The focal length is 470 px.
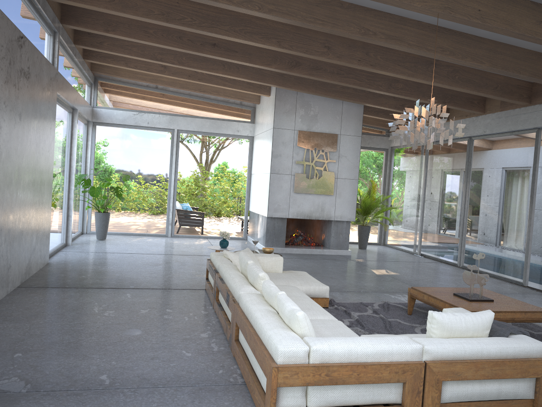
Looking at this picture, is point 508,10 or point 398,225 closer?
point 508,10

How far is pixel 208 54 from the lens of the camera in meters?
7.89

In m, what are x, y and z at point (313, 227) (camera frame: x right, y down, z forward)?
(1.07, 0.59, 11.83)

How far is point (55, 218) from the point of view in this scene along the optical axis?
8.32 metres

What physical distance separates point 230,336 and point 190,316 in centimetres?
100

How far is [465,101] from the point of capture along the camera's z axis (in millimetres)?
9072

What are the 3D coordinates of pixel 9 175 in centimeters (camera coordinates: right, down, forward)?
(-290, -31, 521)

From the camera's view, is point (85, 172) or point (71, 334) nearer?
point (71, 334)

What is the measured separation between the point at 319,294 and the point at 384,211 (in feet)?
21.8

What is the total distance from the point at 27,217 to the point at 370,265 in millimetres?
6201

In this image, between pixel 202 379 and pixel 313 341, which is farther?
pixel 202 379

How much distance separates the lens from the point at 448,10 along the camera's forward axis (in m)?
4.99

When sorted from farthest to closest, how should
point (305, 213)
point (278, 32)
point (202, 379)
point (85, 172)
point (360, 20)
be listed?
point (85, 172) > point (305, 213) > point (278, 32) > point (360, 20) > point (202, 379)

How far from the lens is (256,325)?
10.8 feet

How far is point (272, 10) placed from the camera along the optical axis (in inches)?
226

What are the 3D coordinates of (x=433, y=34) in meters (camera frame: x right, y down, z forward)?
(2.16, -2.26, 6.26)

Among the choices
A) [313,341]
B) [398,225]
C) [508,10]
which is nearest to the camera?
[313,341]

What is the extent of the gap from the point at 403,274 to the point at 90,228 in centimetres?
732

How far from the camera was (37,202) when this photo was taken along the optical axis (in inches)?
256

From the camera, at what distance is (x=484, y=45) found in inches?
254

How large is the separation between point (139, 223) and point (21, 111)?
626cm

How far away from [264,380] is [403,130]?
9.54 feet

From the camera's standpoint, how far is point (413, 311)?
19.1 ft
